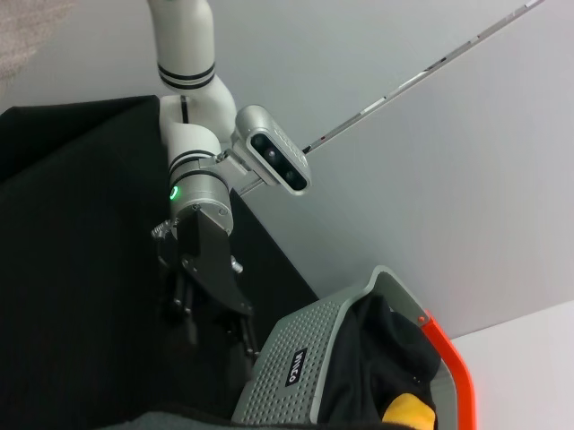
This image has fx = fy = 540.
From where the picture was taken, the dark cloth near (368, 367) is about 63cm away.
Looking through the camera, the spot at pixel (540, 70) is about 65cm away.
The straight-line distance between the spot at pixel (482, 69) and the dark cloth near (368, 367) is 39cm.
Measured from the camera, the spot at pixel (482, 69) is 67cm away.
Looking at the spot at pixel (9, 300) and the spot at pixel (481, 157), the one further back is the spot at pixel (481, 157).
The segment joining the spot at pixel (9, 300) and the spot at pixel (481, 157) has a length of 58cm.
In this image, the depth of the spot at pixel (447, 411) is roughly 78cm.
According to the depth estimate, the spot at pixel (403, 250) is 83cm from the camera.
